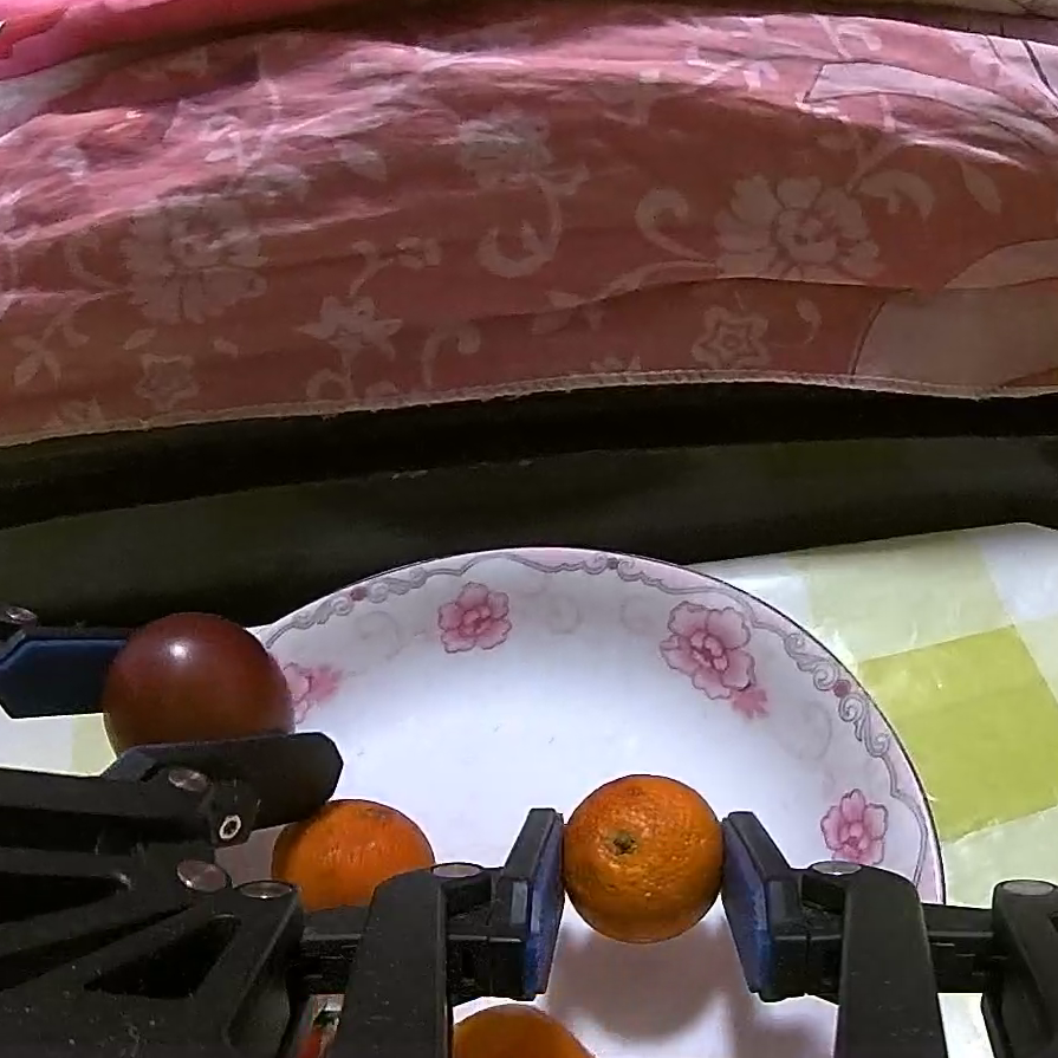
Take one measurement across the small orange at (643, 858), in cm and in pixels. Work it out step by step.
Actual size ≈ 2.8 cm
Opposite edges: (643, 774), (643, 945)
Apparent size = 945 − 774 = 171 px
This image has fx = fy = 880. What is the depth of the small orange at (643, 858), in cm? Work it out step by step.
Distance from the camera = focal length × actual size / apparent size = 880 × 2.8 / 171 = 14.4 cm
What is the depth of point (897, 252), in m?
0.21
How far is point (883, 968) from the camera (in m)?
0.08
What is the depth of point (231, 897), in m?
0.09
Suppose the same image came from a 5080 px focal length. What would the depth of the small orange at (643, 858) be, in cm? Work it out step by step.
Distance from the camera = focal length × actual size / apparent size = 5080 × 2.8 / 171 = 83.2 cm
